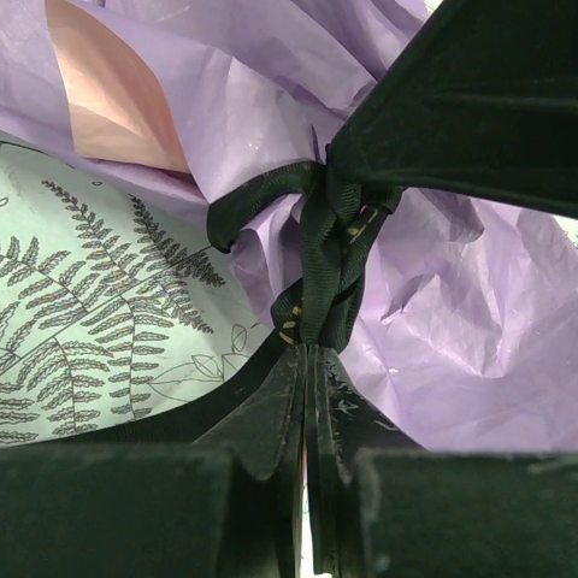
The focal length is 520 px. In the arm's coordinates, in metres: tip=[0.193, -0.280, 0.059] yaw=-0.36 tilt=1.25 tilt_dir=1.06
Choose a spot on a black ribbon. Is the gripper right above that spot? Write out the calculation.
Black ribbon: pixel (316, 307)
Spot straight below the gripper: (260, 386)
Gap right in the image: about -0.002 m
Gap up in the image: about 0.013 m
Image right, in the arm's axes = (cos(yaw), sin(yaw)) = (cos(-0.36), sin(-0.36)) = (0.936, -0.352)
Image up, in the arm's axes = (-sin(yaw), cos(yaw)) = (0.352, 0.936)
Move = gap right * image right + gap up * image up = -0.002 * (0.936, -0.352) + 0.013 * (0.352, 0.936) = (0.003, 0.013) m
Target = tip + move = (0.193, -0.280) + (0.003, 0.013) = (0.196, -0.267) m
Distance to move = sqrt(0.003^2 + 0.013^2) = 0.013 m
Lined up (within 0.02 m)? 0.013 < 0.02, so yes
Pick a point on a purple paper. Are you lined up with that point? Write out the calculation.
Purple paper: pixel (485, 358)
Spot straight below the gripper: (260, 386)
Gap right in the image: about 0.084 m
Gap up in the image: about 0.013 m
Image right, in the arm's axes = (cos(yaw), sin(yaw)) = (cos(-0.36), sin(-0.36)) = (0.936, -0.352)
Image up, in the arm's axes = (-sin(yaw), cos(yaw)) = (0.352, 0.936)
Move = gap right * image right + gap up * image up = 0.084 * (0.936, -0.352) + 0.013 * (0.352, 0.936) = (0.083, -0.017) m
Target = tip + move = (0.193, -0.280) + (0.083, -0.017) = (0.276, -0.297) m
Distance to move = sqrt(0.083^2 + (-0.017)^2) = 0.085 m
Lined up (within 0.02 m)? 0.085 >= 0.02, so no
